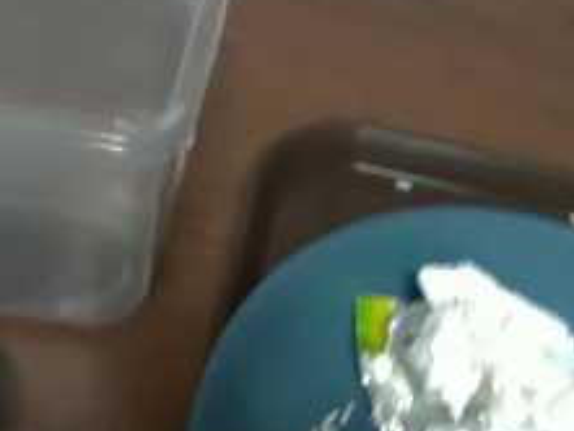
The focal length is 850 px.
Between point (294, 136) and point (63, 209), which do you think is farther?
point (294, 136)

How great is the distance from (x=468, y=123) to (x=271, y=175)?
0.113m

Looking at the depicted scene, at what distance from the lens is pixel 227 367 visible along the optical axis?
0.247 meters

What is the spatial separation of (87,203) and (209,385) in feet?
0.209

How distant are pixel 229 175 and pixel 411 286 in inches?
4.02

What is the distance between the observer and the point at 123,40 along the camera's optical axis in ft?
1.153

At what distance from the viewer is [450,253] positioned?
0.301m

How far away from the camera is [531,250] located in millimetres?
302

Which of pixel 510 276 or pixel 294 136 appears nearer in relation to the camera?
pixel 510 276

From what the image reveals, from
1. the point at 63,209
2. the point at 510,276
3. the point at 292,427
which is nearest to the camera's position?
the point at 63,209

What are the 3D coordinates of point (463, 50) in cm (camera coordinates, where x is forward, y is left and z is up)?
(45.6, -9.8, 9.0)

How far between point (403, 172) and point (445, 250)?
8.5 centimetres

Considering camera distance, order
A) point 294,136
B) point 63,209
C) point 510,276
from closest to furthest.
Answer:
point 63,209, point 510,276, point 294,136

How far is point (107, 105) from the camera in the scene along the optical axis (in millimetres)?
378

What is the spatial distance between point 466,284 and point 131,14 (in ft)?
0.553

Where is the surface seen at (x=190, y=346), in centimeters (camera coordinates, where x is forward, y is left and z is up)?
(30.2, 3.3, -4.6)

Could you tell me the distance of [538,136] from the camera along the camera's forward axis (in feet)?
1.367

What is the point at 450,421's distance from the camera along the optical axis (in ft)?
0.852

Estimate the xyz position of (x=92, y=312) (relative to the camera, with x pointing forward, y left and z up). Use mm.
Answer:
(299, 66, -34)

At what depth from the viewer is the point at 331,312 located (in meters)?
0.288

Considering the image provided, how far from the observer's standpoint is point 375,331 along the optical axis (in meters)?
0.289

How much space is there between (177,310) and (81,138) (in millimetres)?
100
